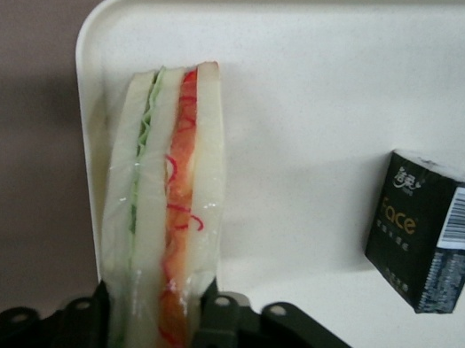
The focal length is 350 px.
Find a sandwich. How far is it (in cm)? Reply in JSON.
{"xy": [162, 215], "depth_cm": 12.2}
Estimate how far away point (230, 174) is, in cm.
20.6
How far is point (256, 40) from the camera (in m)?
0.19
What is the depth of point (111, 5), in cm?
17.9
